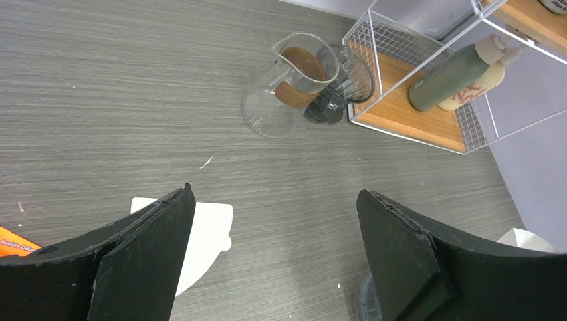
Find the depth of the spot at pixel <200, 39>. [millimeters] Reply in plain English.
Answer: Relative to the camera, the spot at pixel <200, 39> sits at a depth of 441 millimeters.
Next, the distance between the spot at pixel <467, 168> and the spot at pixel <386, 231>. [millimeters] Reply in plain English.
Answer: The spot at pixel <386, 231> lies at a distance from the spot at pixel <467, 168> of about 616 millimeters.
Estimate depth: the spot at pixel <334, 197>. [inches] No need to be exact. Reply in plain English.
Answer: The camera sees the spot at pixel <334, 197> at a depth of 17 inches.
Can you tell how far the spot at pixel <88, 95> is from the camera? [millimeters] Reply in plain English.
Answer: The spot at pixel <88, 95> lies at roughly 341 millimeters from the camera.
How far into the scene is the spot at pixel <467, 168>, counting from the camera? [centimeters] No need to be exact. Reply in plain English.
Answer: From the viewpoint of this photo, the spot at pixel <467, 168> is 62 centimeters away.
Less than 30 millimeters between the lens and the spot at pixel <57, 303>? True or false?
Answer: False.
